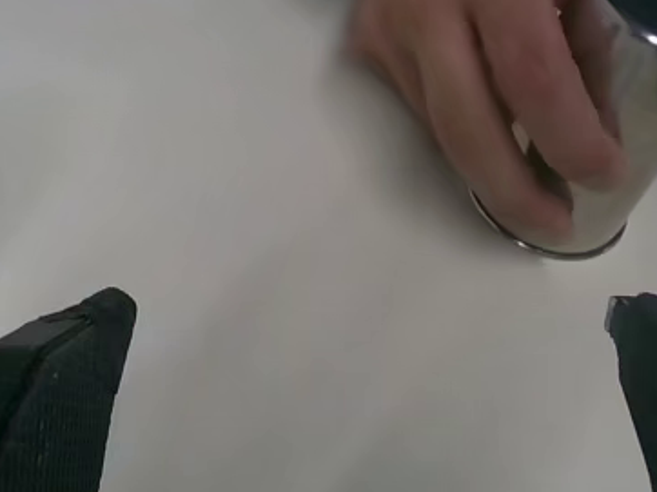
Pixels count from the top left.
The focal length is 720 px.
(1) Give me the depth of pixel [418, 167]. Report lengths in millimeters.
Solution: Around 246 millimeters.
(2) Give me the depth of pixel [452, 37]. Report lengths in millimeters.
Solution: Around 205 millimeters.
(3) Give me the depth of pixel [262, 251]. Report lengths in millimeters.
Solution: Around 216 millimeters.
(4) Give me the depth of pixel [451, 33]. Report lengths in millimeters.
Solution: Around 205 millimeters.
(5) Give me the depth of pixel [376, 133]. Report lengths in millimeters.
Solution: Around 252 millimeters.
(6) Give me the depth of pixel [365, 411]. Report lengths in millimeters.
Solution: Around 191 millimeters.
